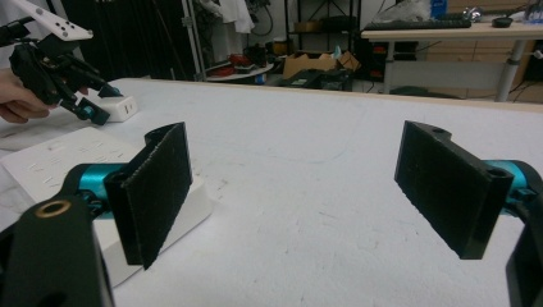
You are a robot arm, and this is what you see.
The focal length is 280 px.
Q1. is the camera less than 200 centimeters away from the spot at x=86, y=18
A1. Yes

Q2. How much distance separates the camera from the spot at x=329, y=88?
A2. 173.5 centimeters

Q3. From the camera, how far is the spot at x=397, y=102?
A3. 39.0 centimeters

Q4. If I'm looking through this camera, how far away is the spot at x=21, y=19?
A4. 35.0 centimeters

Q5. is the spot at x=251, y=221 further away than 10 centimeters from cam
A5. Yes

